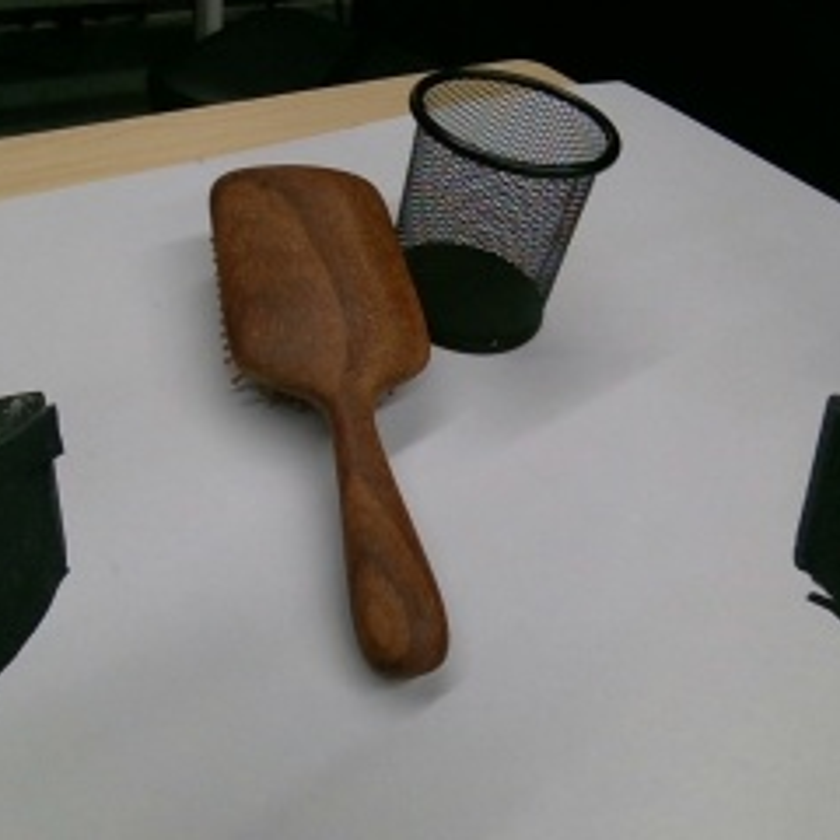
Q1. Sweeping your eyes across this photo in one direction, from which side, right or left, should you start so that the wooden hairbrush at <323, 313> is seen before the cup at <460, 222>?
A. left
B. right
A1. A.

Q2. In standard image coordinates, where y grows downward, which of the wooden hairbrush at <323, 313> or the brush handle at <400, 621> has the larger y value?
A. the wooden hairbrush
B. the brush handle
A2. B.

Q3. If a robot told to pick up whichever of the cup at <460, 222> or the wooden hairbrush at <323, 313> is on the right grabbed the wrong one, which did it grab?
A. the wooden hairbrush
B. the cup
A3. A.

